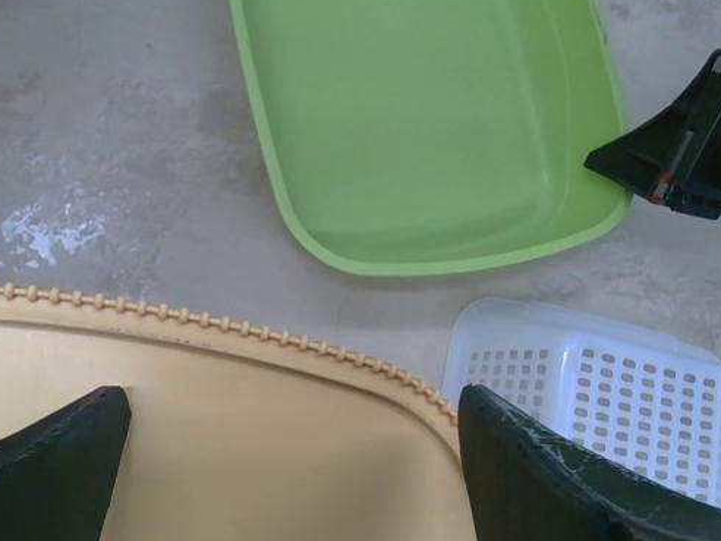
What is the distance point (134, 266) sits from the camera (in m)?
0.442

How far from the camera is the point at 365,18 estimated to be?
0.535 m

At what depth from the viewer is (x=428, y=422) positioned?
166 millimetres

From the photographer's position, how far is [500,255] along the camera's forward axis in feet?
1.571

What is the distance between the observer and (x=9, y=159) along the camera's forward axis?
17.05 inches

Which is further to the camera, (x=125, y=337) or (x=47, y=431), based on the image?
(x=125, y=337)

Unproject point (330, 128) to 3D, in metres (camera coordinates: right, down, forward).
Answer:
(-0.025, -0.112, 0.505)

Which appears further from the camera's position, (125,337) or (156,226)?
(156,226)

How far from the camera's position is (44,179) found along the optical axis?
1.434ft

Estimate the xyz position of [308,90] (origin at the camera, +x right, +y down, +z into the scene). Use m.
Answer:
(-0.043, -0.143, 0.506)

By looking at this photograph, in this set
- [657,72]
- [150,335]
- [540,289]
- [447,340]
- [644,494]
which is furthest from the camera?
[657,72]

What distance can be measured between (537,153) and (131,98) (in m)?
0.335

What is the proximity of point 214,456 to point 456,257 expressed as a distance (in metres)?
0.363

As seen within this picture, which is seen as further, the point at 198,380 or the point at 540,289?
the point at 540,289

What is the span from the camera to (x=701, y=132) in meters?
0.402

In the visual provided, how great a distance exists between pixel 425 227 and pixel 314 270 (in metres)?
0.099

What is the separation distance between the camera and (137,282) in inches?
17.33

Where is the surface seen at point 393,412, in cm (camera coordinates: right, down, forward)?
(0.8, 3.7, 16.5)

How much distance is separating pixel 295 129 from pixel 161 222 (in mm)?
127

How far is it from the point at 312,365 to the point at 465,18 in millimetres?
483

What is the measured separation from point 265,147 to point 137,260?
0.403 feet

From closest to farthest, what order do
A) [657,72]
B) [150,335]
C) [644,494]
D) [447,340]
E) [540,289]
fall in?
[644,494], [150,335], [447,340], [540,289], [657,72]

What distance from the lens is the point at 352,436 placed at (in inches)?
6.33
